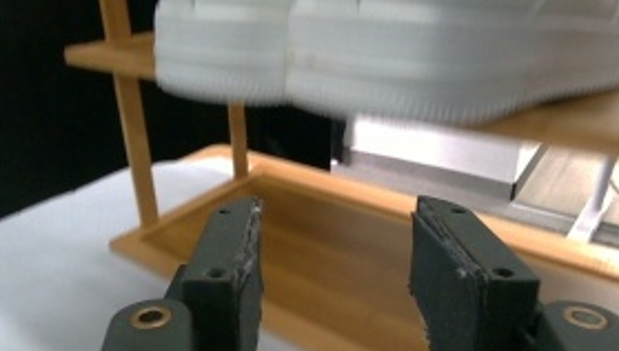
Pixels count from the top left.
Give the 3D distance separating the point at <267, 221> and the point at <591, 149>. 34.4 cm.
Which is the closer of the two, the point at <502, 192> or the point at <453, 254>? The point at <453, 254>.
Find the distance between the point at <586, 196> and the camera. 187.7 cm.
Which object has the greater depth, the point at <535, 3> or the point at <267, 221>? The point at <267, 221>.
Checking: how far is the point at <591, 149> from my camera right now? 19.2 cm.
Distance between the point at <586, 196> and the point at <453, 254> please 207.8 cm.
How far into the scene is the point at <489, 161>, counting from the camera? 190.0 cm.
